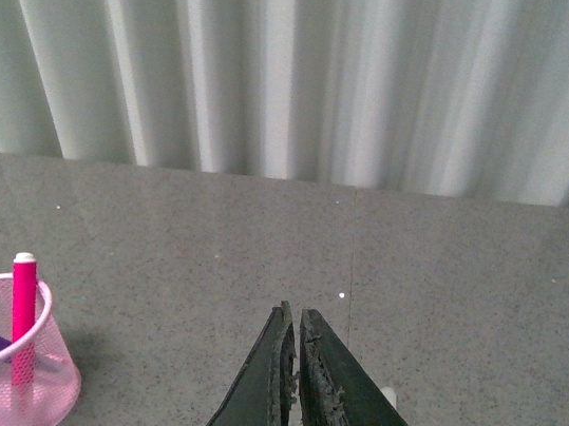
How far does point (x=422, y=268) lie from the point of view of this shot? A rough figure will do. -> Roughly 0.48 m.
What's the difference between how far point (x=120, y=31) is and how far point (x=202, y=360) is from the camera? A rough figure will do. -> Roughly 0.23 m.
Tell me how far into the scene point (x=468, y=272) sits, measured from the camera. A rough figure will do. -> Roughly 0.47 m.
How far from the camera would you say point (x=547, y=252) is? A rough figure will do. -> Roughly 0.51 m.
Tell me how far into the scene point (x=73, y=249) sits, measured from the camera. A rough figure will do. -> Roughly 0.49 m.
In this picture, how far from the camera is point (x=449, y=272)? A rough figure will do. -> Roughly 0.47 m.
